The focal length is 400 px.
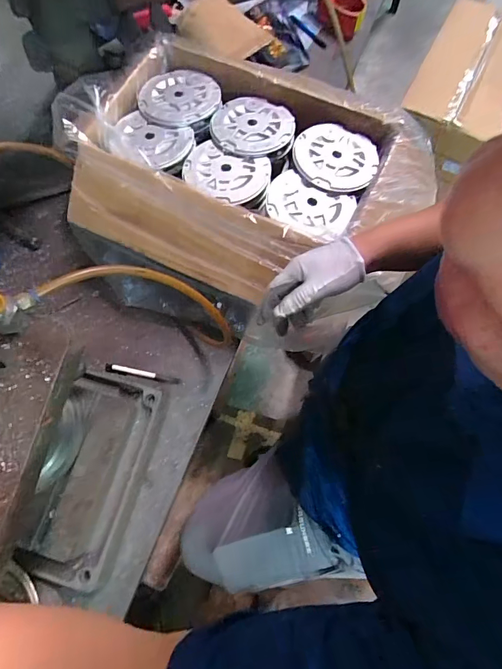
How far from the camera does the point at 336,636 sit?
0.224 m

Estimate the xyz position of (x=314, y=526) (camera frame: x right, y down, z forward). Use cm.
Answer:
(8.5, 25.7, 53.6)

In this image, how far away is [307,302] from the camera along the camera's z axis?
46.3 centimetres

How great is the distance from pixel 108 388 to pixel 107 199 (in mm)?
303

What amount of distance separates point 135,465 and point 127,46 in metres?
0.835

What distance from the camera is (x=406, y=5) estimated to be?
1794 millimetres

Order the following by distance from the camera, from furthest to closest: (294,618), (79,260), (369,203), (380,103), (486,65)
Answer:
(380,103) → (486,65) → (79,260) → (369,203) → (294,618)

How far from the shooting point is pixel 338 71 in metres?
0.941

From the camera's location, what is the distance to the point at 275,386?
4.452 ft

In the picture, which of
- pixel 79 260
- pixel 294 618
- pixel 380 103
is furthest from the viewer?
pixel 380 103

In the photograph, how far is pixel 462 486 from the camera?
0.676 feet

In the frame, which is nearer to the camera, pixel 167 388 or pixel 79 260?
pixel 167 388

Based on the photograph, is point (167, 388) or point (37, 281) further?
point (37, 281)

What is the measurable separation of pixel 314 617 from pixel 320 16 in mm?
1141

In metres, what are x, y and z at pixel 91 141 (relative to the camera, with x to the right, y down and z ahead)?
(-0.249, -0.302, 0.627)

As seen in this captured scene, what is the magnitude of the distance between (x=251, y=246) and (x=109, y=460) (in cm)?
39.1

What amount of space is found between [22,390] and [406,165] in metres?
0.598

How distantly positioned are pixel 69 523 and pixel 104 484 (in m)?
0.067

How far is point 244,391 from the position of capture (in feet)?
4.504

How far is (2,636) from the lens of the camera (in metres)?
0.256

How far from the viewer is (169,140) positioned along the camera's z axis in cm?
64.7

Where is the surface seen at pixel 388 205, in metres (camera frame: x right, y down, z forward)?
(0.193, -0.182, 0.563)
